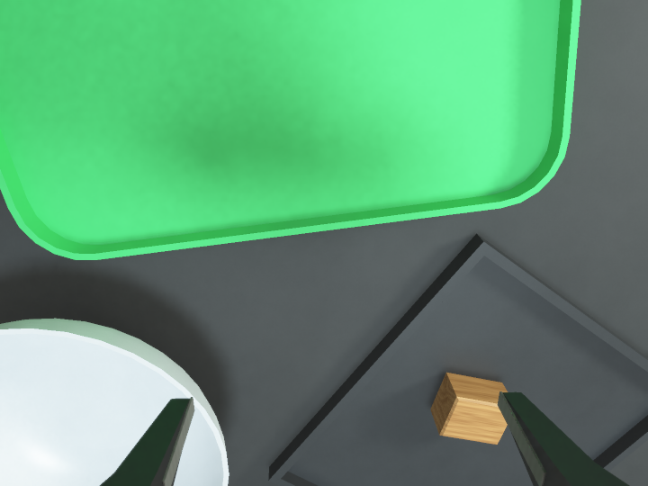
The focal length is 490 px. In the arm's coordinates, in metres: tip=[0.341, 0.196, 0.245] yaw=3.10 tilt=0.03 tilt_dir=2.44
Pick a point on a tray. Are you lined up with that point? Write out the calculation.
Tray: pixel (274, 115)
Spot straight below the gripper: (324, 224)
Error right in the image ≈ -0.027 m
Error up in the image ≈ 0.064 m
Image right, in the arm's axes = (cos(yaw), sin(yaw)) = (cos(3.10), sin(3.10)) = (-0.999, 0.042)
Image up, in the arm's axes = (-sin(yaw), cos(yaw)) = (-0.042, -0.999)
Move = error right × image right + error up × image up = -0.027 × (-0.999, 0.042) + 0.064 × (-0.042, -0.999) = (0.024, -0.065) m
New position = tip + move = (0.341, 0.196) + (0.024, -0.065) = (0.365, 0.131) m
Length of the move = √(0.024² + (-0.065)²) = 0.069 m
Lined up (within 0.02 m)? 0.069 ≥ 0.02, so no
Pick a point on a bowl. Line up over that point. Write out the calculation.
Bowl: pixel (92, 406)
Spot straight below the gripper: (324, 224)
Error right in the image ≈ -0.156 m
Error up in the image ≈ -0.126 m
Image right, in the arm's axes = (cos(yaw), sin(yaw)) = (cos(3.10), sin(3.10)) = (-0.999, 0.042)
Image up, in the arm's axes = (-sin(yaw), cos(yaw)) = (-0.042, -0.999)
Move = error right × image right + error up × image up = -0.156 × (-0.999, 0.042) + (-0.126) × (-0.042, -0.999) = (0.161, 0.119) m
New position = tip + move = (0.341, 0.196) + (0.161, 0.119) = (0.502, 0.315) m
Length of the move = √(0.161² + 0.119²) = 0.200 m
Lined up before moving (within 0.02 m)? 0.200 ≥ 0.02, so no
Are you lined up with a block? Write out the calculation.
Block: pixel (469, 409)
Spot straight below the gripper: (324, 224)
Error right in the image ≈ 0.091 m
Error up in the image ≈ -0.115 m
Image right, in the arm's axes = (cos(yaw), sin(yaw)) = (cos(3.10), sin(3.10)) = (-0.999, 0.042)
Image up, in the arm's axes = (-sin(yaw), cos(yaw)) = (-0.042, -0.999)
Move = error right × image right + error up × image up = 0.091 × (-0.999, 0.042) + (-0.115) × (-0.042, -0.999) = (-0.086, 0.119) m
New position = tip + move = (0.341, 0.196) + (-0.086, 0.119) = (0.255, 0.315) m
Length of the move = √((-0.086)² + 0.119²) = 0.147 m
Lined up (within 0.02 m)? 0.147 ≥ 0.02, so no
